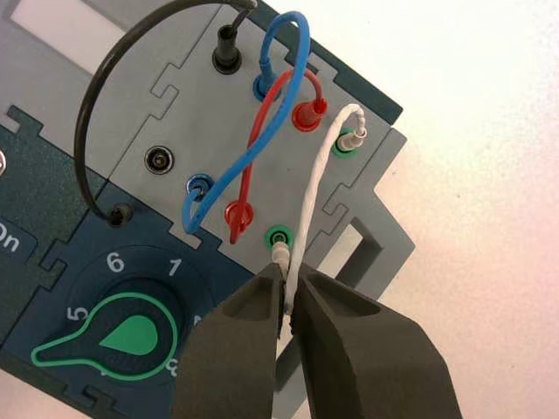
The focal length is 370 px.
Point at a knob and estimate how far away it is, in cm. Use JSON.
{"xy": [127, 335], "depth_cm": 16.4}
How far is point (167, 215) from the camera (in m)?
0.179
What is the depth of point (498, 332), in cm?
29.5
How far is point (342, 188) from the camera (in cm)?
18.4
